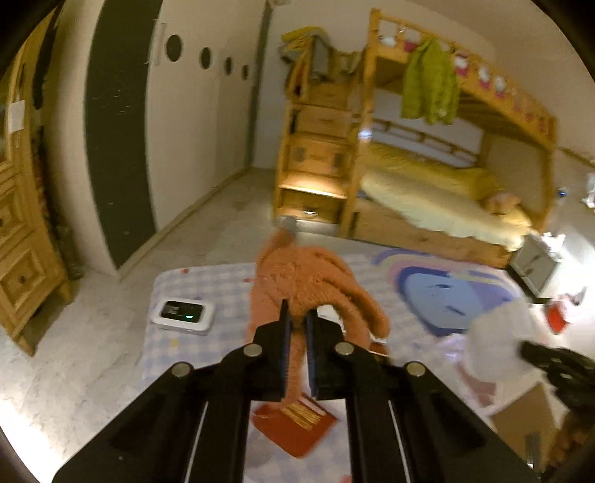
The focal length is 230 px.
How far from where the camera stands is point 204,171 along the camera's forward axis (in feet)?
5.148

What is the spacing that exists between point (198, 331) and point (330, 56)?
96.72 inches

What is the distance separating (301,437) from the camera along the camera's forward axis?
19.3cm

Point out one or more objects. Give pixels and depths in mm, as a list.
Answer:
- red packet (298, 424): 205 mm

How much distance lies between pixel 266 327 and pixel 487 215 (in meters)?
2.272

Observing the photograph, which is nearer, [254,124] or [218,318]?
[218,318]

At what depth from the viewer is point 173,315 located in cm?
30.6

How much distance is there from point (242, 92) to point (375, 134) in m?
1.534

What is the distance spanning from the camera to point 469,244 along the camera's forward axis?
4.352ft

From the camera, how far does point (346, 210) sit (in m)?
1.373

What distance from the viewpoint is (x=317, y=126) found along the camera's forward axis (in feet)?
5.733

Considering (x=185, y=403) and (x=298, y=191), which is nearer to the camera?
(x=185, y=403)

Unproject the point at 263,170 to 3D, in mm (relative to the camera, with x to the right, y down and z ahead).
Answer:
(-389, -957, 2596)

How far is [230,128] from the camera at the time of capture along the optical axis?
178.0 cm

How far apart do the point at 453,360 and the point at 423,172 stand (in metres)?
2.030

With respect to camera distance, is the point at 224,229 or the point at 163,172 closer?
the point at 163,172

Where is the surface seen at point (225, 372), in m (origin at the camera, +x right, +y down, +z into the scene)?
(-0.024, 0.040, 0.066)

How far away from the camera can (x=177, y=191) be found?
1.282m
